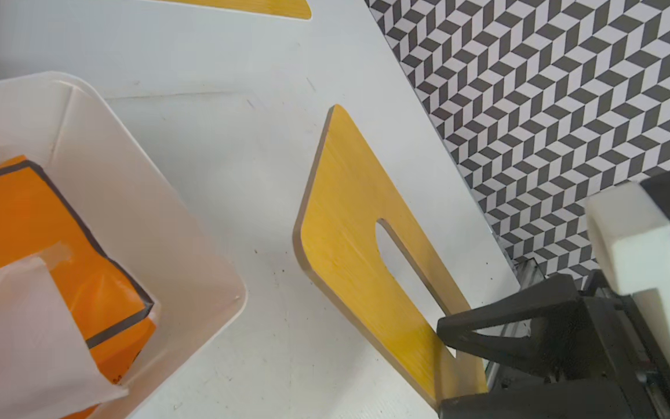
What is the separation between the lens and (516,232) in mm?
688

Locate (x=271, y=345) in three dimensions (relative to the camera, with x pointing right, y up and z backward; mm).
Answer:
(-48, -102, -304)

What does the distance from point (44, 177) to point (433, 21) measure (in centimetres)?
61.9

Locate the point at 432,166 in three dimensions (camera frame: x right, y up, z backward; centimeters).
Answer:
(14.8, 5.7, -57.6)

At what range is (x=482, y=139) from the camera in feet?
2.199

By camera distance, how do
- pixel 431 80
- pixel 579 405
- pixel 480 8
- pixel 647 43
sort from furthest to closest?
pixel 431 80, pixel 480 8, pixel 647 43, pixel 579 405

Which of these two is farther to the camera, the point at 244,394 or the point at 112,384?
the point at 244,394

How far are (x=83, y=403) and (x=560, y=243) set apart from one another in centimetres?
70.5

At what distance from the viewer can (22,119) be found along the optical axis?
0.625 feet

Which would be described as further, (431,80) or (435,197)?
(431,80)

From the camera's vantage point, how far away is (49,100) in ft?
0.634

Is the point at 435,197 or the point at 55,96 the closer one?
the point at 55,96

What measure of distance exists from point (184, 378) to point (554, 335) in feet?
0.760

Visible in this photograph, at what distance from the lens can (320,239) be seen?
16.0 centimetres

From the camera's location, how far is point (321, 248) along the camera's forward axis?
0.158 m

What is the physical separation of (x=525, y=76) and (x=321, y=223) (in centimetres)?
57.1

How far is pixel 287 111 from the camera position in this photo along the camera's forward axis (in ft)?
1.398

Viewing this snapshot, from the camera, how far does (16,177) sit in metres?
0.179

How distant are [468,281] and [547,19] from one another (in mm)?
376

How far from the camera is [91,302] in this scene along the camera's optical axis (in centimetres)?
17.5

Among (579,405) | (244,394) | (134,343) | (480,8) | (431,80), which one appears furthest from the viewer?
(431,80)

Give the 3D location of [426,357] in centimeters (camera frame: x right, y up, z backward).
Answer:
(5.0, -7.5, -20.2)

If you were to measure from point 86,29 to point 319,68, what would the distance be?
29.9 centimetres
